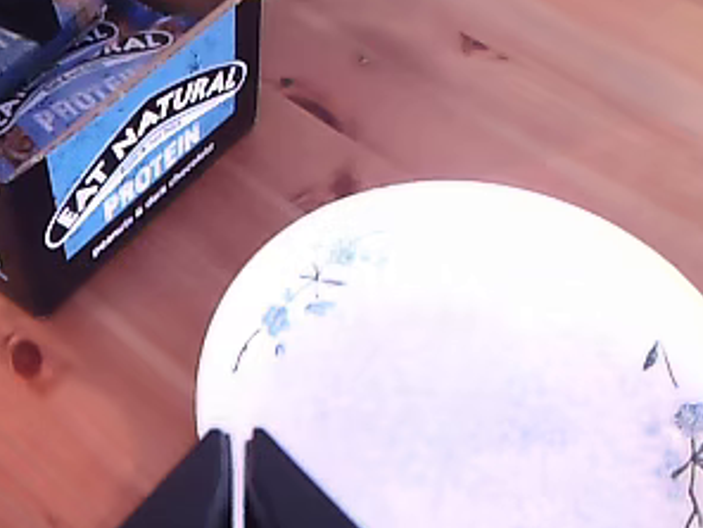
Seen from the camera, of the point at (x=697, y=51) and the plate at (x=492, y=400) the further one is the point at (x=697, y=51).
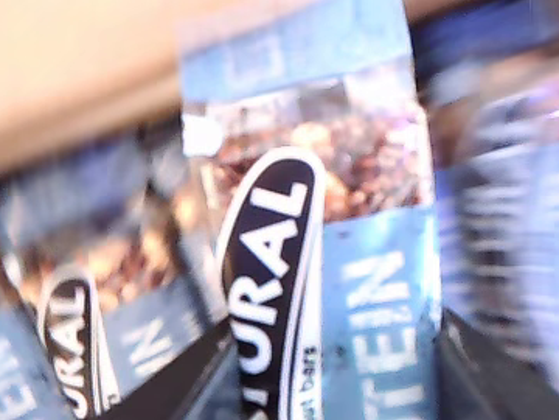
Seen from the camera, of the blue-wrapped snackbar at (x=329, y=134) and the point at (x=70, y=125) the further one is the point at (x=70, y=125).
